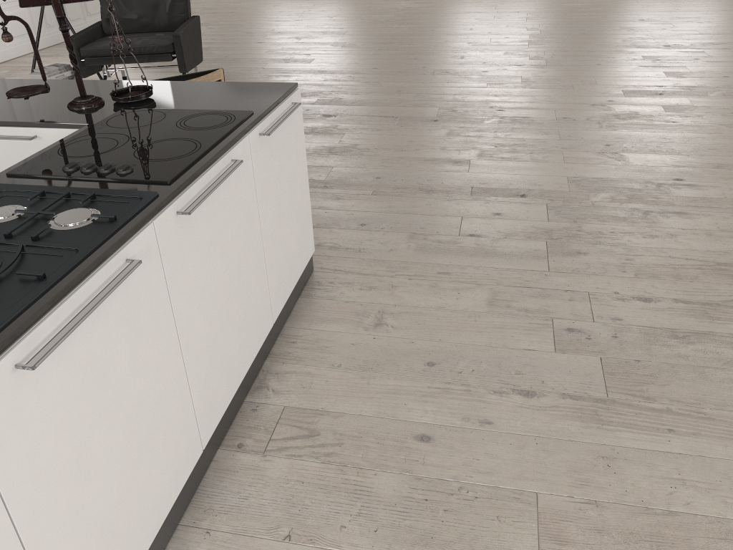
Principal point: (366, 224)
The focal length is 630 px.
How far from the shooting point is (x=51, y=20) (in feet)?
26.8

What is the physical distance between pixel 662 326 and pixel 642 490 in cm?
84

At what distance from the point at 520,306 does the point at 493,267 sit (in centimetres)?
32

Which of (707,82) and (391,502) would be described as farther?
(707,82)

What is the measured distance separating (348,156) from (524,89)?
82.0 inches

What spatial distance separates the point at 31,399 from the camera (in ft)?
3.78

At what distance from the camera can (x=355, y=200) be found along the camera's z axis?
363 centimetres

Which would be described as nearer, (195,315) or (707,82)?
(195,315)

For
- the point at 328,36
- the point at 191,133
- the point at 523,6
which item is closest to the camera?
the point at 191,133

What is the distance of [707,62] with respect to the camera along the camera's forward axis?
609 cm

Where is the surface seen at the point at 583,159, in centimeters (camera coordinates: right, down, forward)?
(139, -42, 405)

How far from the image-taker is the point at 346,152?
432cm

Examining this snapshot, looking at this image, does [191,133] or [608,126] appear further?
[608,126]

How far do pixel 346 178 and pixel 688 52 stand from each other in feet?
14.8

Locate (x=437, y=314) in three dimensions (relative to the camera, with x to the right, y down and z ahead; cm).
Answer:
(29, 37, 261)

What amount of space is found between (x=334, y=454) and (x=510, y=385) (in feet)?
2.20

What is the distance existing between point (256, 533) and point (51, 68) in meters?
4.88

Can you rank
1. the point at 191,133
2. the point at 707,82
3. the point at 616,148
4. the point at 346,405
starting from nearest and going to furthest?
the point at 191,133 → the point at 346,405 → the point at 616,148 → the point at 707,82

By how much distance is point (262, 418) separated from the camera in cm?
213

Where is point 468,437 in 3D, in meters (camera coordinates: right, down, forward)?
(0.32, 0.68, 2.01)

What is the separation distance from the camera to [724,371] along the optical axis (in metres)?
2.24

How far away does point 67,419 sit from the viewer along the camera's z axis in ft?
4.12

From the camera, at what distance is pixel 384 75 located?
616cm
